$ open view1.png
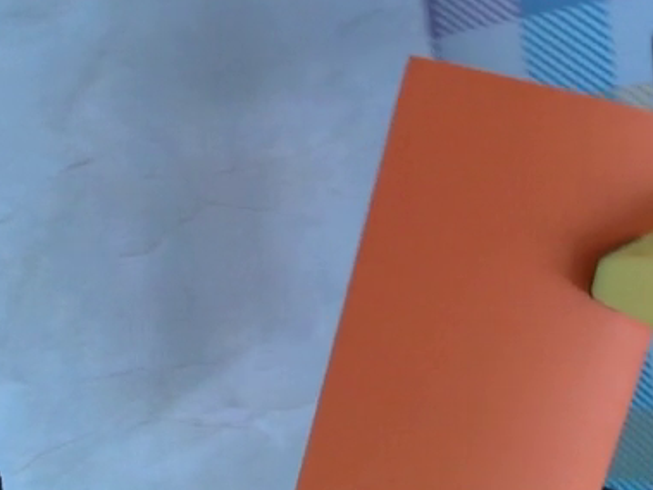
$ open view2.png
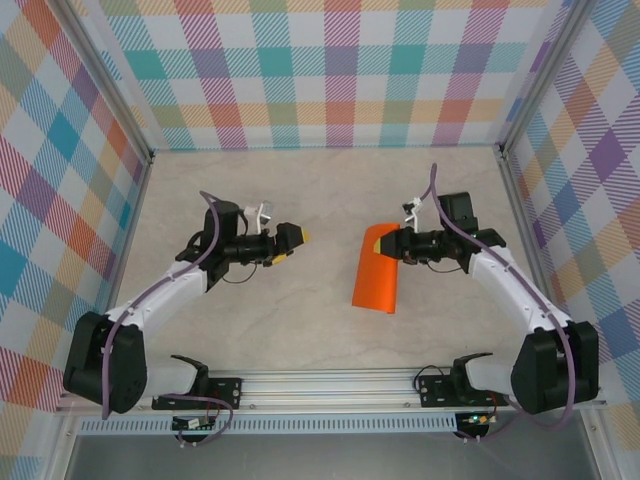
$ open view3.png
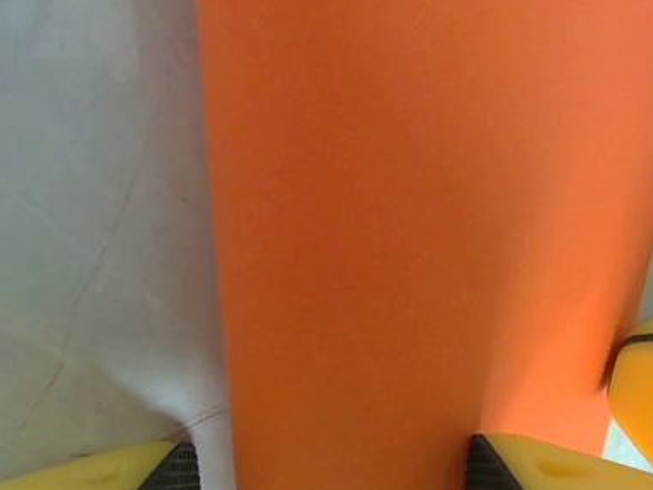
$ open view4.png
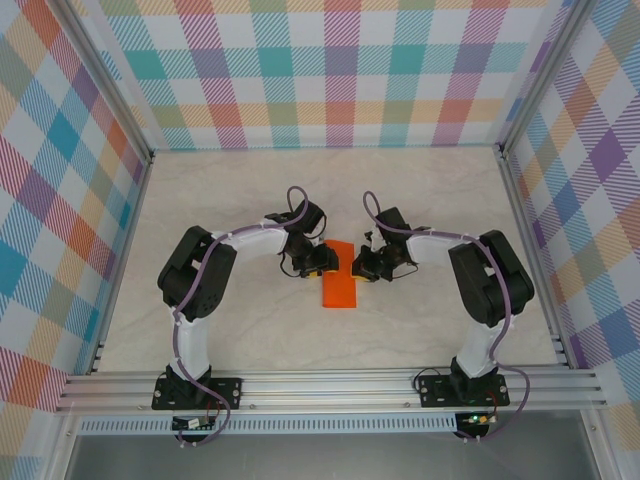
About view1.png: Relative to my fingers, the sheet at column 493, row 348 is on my right.
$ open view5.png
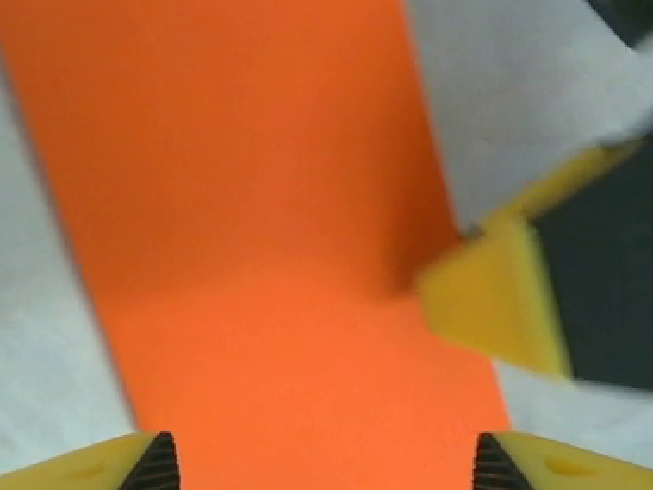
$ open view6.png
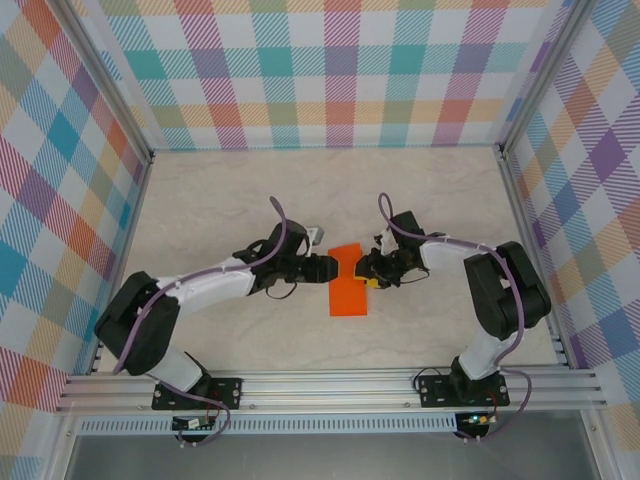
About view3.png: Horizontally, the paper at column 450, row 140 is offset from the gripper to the right.
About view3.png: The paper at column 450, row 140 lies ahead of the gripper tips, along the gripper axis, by 1 cm.
